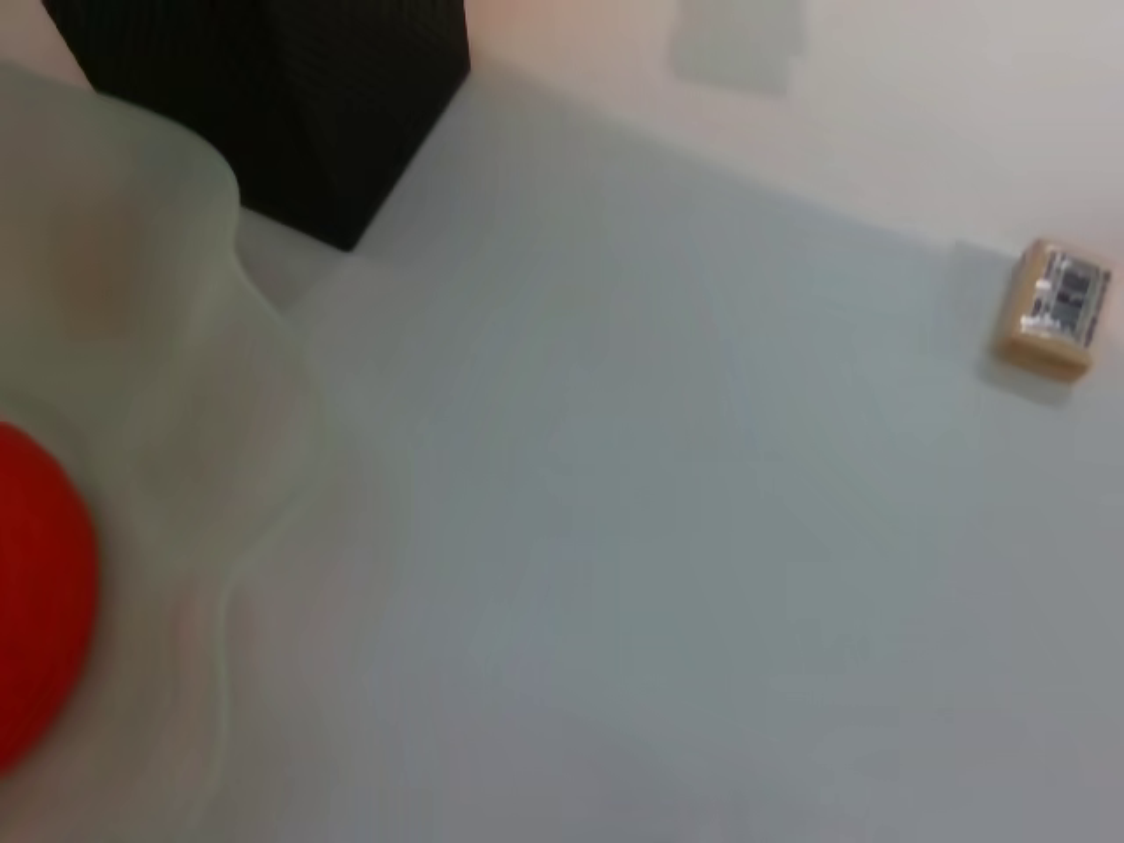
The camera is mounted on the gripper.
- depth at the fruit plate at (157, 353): 27.3 centimetres
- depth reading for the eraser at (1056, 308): 27.8 centimetres
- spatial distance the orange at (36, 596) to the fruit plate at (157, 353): 6.8 centimetres
